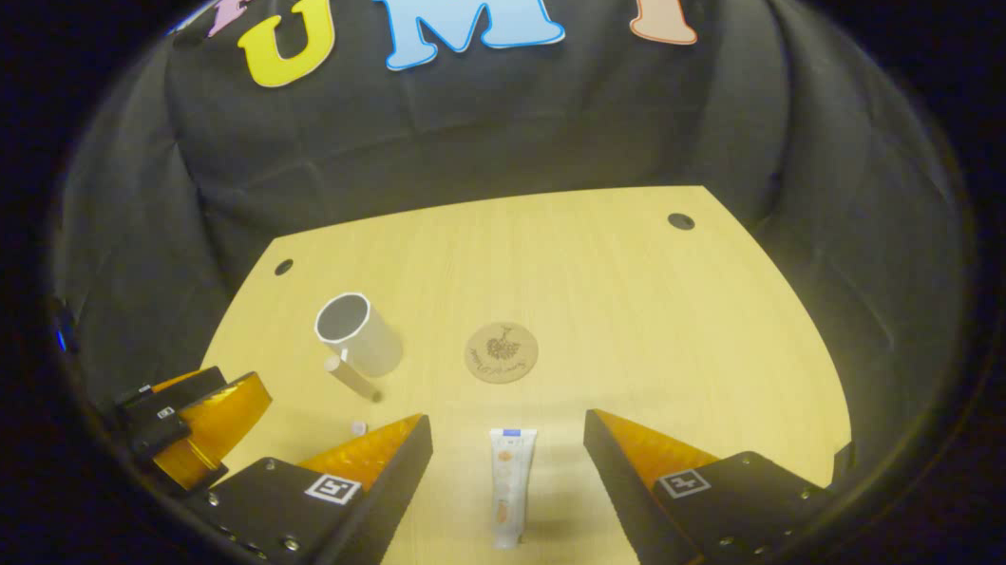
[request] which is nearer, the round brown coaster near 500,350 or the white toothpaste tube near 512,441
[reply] The white toothpaste tube
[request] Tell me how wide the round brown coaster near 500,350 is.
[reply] 9.6 centimetres
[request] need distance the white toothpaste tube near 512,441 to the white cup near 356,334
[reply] 22.2 centimetres
